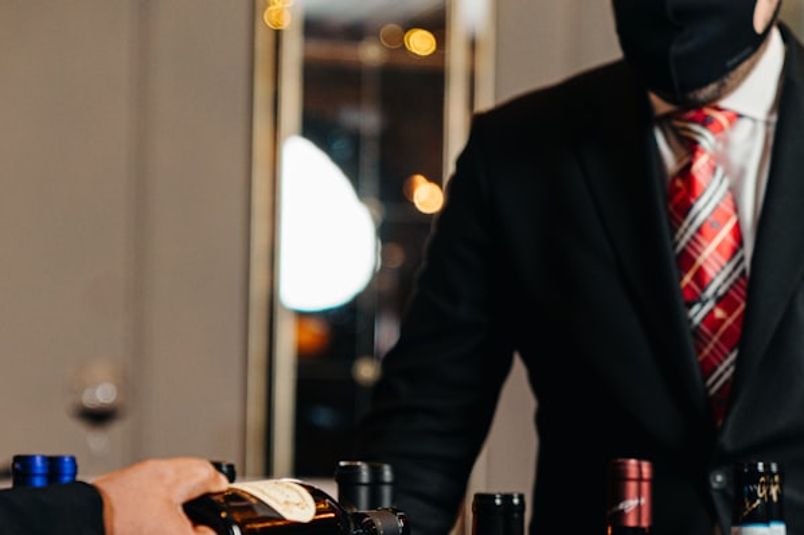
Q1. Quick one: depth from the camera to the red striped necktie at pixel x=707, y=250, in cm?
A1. 223.0 cm

